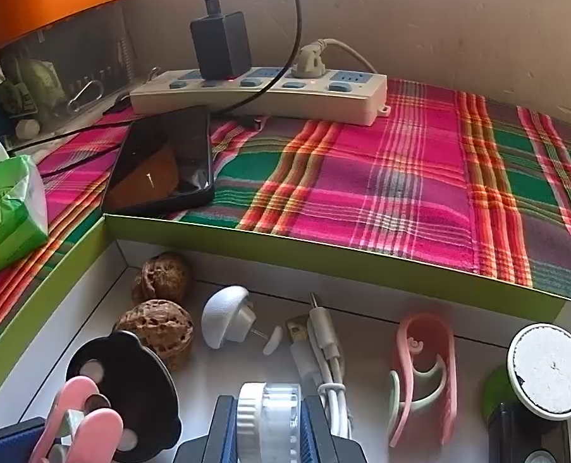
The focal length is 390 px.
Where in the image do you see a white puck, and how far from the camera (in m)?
(549, 371), 0.095 m

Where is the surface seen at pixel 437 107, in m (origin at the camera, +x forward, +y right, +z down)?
(0.340, 0.143, -0.124)

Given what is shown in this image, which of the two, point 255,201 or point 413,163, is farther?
point 413,163

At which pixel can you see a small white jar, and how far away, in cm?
(271, 424), 9.5 cm

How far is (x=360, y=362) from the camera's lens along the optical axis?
13.9 cm

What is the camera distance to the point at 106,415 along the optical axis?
3.82 inches

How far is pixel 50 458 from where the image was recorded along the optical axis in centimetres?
9.2

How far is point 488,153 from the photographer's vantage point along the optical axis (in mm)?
268

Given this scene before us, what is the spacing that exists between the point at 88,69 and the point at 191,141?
28.6 cm

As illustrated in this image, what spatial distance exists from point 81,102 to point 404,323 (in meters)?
0.480

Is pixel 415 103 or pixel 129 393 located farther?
pixel 415 103

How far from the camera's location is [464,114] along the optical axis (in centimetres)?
32.6

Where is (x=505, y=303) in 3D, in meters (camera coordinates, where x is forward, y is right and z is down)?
(0.124, 0.080, 0.022)

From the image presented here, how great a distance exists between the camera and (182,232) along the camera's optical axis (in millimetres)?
162

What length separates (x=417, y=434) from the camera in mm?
114

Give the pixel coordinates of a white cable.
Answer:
(318, 350)

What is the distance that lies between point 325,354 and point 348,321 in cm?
2.6

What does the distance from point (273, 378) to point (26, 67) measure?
1.512 ft

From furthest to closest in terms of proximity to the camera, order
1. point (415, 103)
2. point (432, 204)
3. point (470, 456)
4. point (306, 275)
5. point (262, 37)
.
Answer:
point (262, 37) > point (415, 103) > point (432, 204) > point (306, 275) > point (470, 456)

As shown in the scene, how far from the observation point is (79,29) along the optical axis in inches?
15.67
